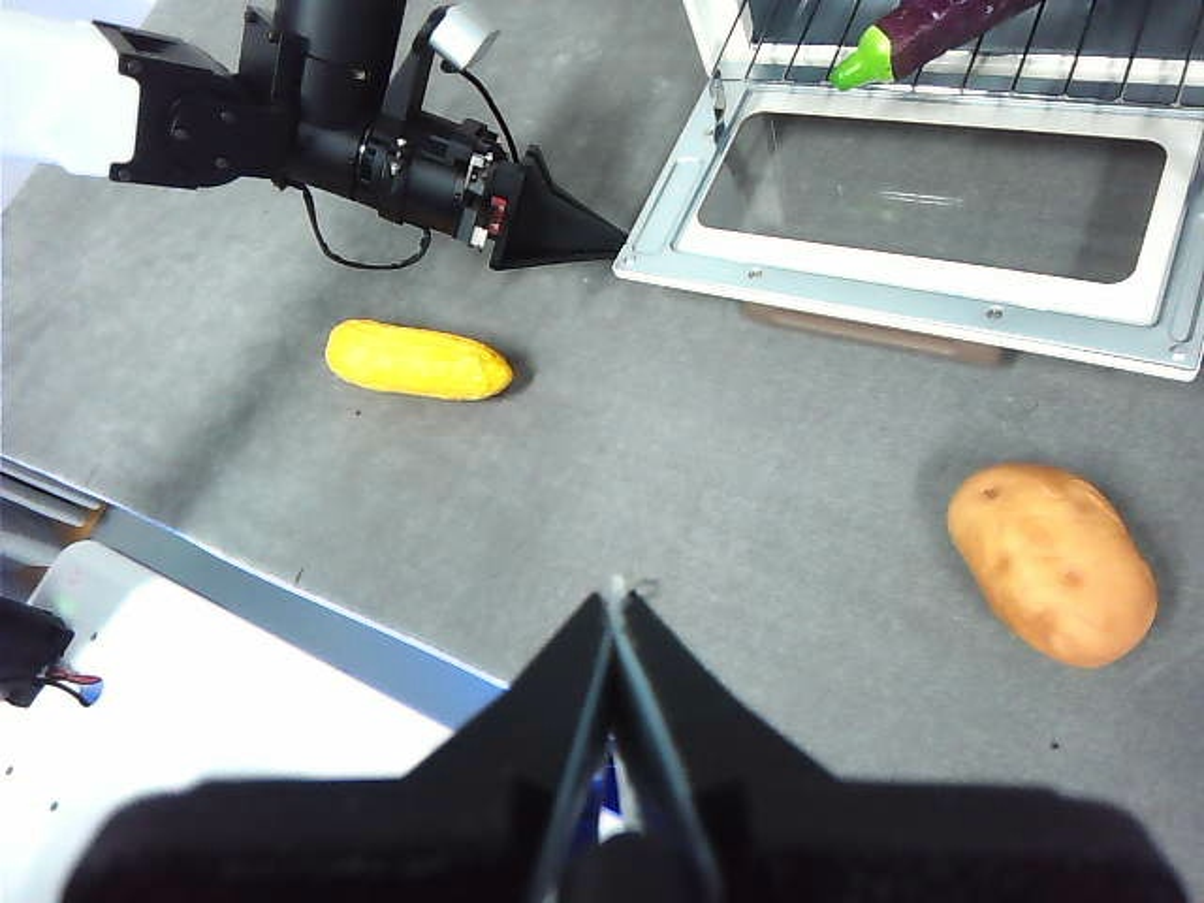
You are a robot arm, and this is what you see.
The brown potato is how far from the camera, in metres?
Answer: Approx. 0.338 m
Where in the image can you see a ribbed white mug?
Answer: I don't see a ribbed white mug.
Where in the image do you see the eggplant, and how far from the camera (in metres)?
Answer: <932, 34>, 0.413 m
